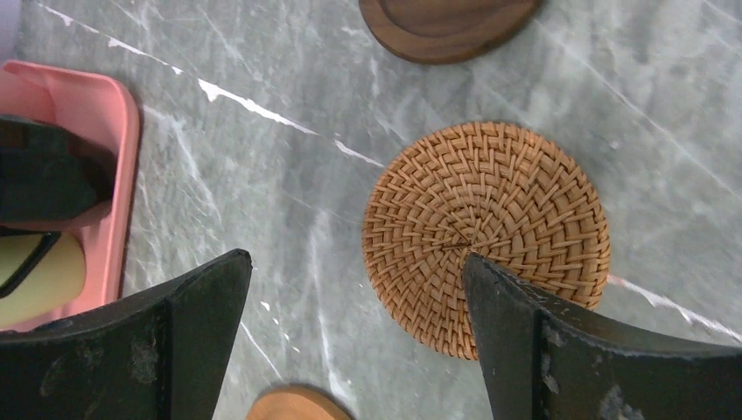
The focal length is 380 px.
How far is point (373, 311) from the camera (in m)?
0.18
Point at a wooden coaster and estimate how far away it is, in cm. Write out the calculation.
Location: (434, 31)
Opposite edges: (371, 31), (516, 31)
Size in pixels = 516 - 371 = 145 px
True size: about 6.3 cm
Depth = focal length * true size / size in pixels = 380 * 6.3 / 145 = 16.5 cm
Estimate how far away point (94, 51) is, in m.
0.29
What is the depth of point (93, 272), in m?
0.30
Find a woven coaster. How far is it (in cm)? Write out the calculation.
Location: (483, 192)
Opposite edges: (371, 282), (592, 186)
Size in pixels = sqrt((592 - 371)^2 + (282 - 186)^2) = 241 px
True size: about 9.6 cm
Depth = focal length * true size / size in pixels = 380 * 9.6 / 241 = 15.1 cm
